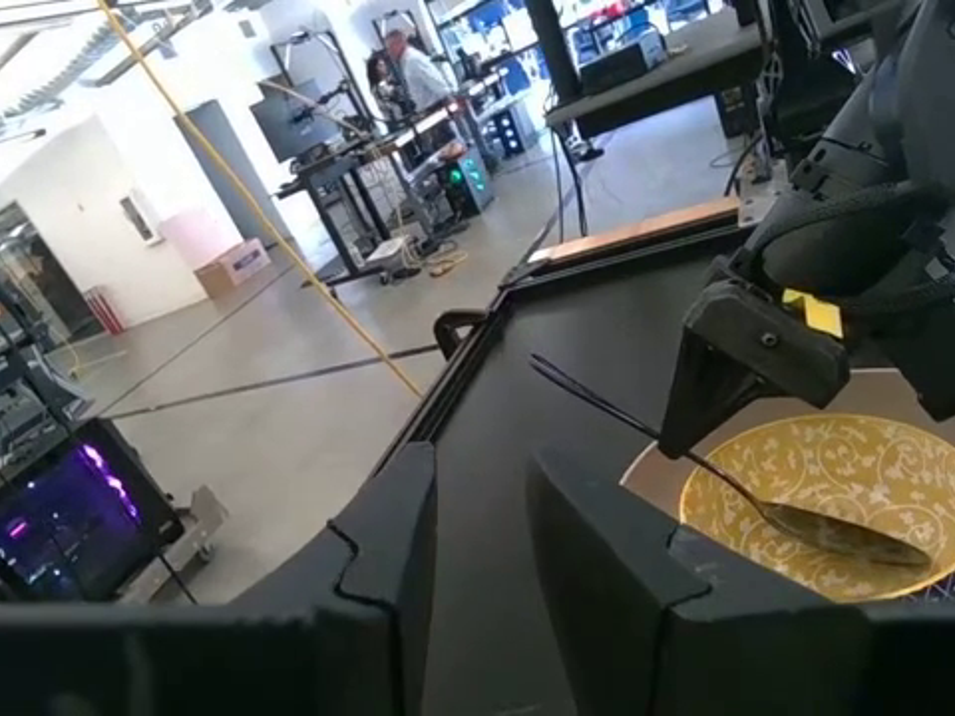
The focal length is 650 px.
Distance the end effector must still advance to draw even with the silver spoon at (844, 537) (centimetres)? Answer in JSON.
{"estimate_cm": 15.6}
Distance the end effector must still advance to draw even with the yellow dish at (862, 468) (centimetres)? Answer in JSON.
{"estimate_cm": 17.9}
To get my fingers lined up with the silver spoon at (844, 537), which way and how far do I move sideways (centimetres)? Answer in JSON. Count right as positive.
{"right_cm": 18.4}
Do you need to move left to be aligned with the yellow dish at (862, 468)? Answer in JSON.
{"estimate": false}
